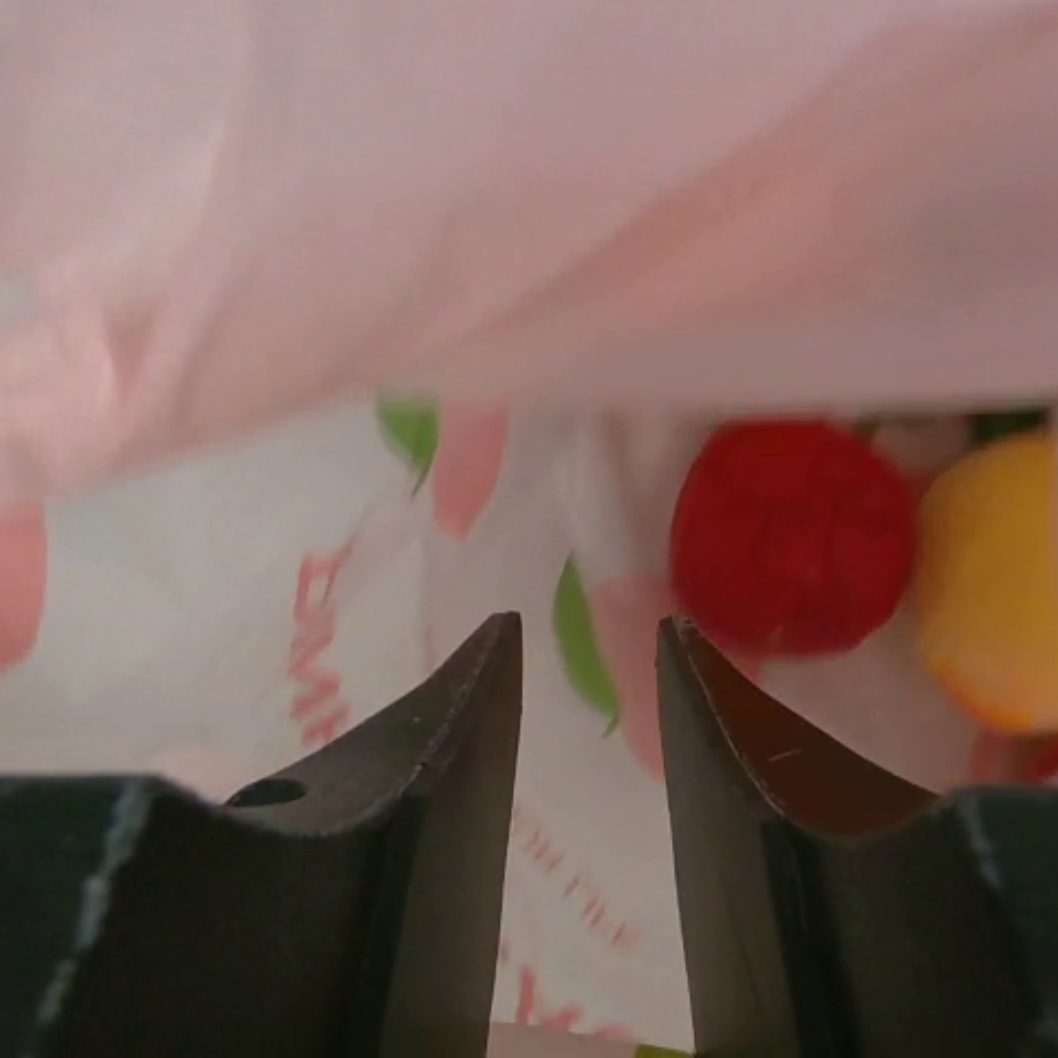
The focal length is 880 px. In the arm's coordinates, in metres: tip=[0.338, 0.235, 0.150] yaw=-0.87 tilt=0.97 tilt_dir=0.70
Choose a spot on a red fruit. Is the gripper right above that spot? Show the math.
Red fruit: pixel (794, 536)
Going straight down, the gripper lands at: (596, 616)
Error right in the image ≈ 0.054 m
Error up in the image ≈ 0.022 m
Image right, in the arm's axes = (cos(yaw), sin(yaw)) = (cos(-0.87), sin(-0.87)) = (0.645, -0.764)
Image up, in the arm's axes = (-sin(yaw), cos(yaw)) = (0.764, 0.645)
Move = error right × image right + error up × image up = 0.054 × (0.645, -0.764) + 0.022 × (0.764, 0.645) = (0.052, -0.027) m
New position = tip + move = (0.338, 0.235) + (0.052, -0.027) = (0.390, 0.208) m
Length of the move = √(0.052² + (-0.027)²) = 0.059 m
Lined up (within 0.02 m)? 0.059 ≥ 0.02, so no
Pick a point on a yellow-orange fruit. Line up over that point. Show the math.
Yellow-orange fruit: pixel (1003, 585)
Going straight down, the gripper lands at: (596, 616)
Error right in the image ≈ 0.104 m
Error up in the image ≈ 0.008 m
Image right, in the arm's axes = (cos(yaw), sin(yaw)) = (cos(-0.87), sin(-0.87)) = (0.645, -0.764)
Image up, in the arm's axes = (-sin(yaw), cos(yaw)) = (0.764, 0.645)
Move = error right × image right + error up × image up = 0.104 × (0.645, -0.764) + 0.008 × (0.764, 0.645) = (0.073, -0.074) m
New position = tip + move = (0.338, 0.235) + (0.073, -0.074) = (0.411, 0.161) m
Length of the move = √(0.073² + (-0.074)²) = 0.104 m
Lined up before the move (within 0.02 m)? 0.104 ≥ 0.02, so no
